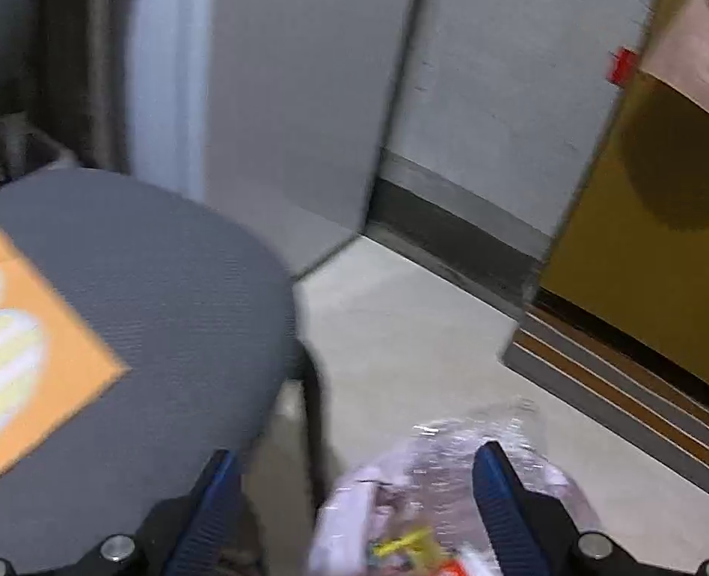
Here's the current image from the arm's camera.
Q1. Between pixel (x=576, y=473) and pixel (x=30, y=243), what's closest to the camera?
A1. pixel (x=30, y=243)

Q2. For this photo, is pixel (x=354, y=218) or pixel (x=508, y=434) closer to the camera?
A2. pixel (x=508, y=434)

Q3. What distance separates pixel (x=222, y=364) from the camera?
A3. ~0.205 m

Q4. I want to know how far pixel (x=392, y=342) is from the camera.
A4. ~0.907 m

